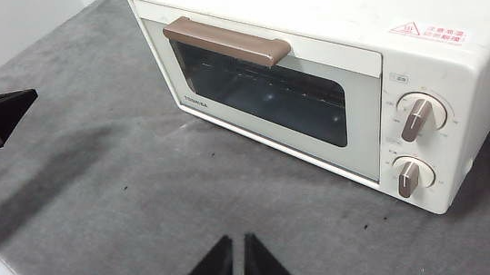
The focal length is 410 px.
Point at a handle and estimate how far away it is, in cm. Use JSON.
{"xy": [260, 51], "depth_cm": 34.7}
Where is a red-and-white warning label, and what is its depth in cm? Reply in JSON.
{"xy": [442, 34], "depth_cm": 28.8}
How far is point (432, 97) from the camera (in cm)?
29.5
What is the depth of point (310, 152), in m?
0.461
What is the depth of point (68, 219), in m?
0.524
